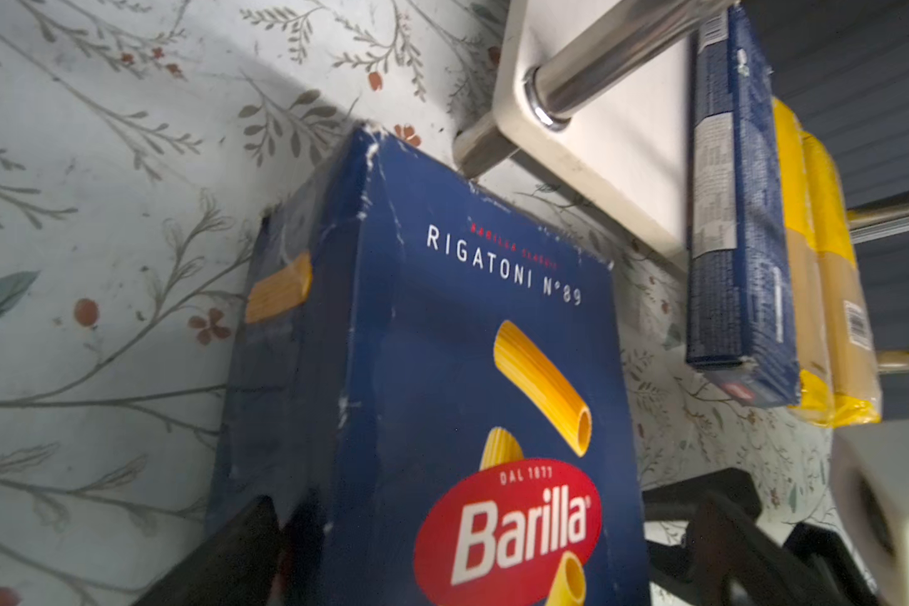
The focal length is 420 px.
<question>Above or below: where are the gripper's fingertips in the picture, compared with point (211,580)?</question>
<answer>Above</answer>
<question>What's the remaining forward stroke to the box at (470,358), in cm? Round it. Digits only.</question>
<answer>3</answer>
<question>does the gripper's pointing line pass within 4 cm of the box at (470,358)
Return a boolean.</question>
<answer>True</answer>
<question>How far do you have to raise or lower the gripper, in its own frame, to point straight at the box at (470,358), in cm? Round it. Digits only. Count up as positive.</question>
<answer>2</answer>
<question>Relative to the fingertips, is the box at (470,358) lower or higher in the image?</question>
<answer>Higher</answer>
